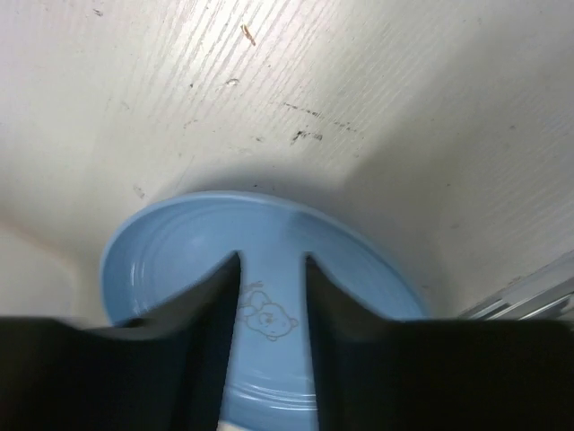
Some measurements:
In order to align with the blue plate @ <170, 244>, should the arm translate left or right?
Answer:
left
How far past the fingertips, in the pointing direction, is the blue plate @ <170, 244> in cm? Just the number.
Answer:
3.6
